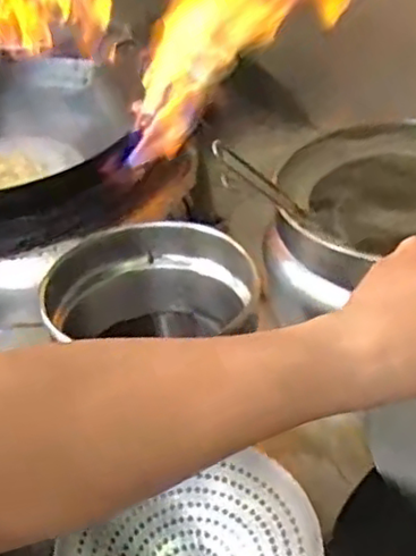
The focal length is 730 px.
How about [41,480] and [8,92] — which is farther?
[8,92]

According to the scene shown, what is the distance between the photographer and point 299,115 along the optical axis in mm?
1247

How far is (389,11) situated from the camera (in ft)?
3.588

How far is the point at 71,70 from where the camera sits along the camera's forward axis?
1.076 m

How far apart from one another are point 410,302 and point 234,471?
1.263 feet

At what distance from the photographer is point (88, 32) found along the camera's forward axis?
1146 mm

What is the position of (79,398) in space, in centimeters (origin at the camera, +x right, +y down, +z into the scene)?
(-5.3, 5.0, 29.8)

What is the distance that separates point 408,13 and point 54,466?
0.986 metres

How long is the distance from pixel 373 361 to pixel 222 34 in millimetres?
688

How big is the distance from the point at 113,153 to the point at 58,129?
214mm

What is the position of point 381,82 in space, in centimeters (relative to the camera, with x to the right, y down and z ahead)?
(26.6, -30.2, 118.5)

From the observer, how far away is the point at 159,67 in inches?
37.83

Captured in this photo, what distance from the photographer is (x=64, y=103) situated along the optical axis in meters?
1.102

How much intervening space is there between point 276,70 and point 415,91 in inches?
8.57

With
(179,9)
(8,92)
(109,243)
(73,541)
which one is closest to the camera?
(73,541)

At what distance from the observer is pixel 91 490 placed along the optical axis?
28.8 cm

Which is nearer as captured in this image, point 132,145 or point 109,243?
point 109,243

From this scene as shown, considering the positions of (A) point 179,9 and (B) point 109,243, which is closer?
(B) point 109,243

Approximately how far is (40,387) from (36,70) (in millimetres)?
879

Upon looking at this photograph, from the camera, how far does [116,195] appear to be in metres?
0.953

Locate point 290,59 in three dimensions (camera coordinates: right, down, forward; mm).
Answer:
(125, -336, 1170)

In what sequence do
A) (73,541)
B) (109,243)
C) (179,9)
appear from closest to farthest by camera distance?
(73,541) < (109,243) < (179,9)

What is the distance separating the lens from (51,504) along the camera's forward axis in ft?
0.928
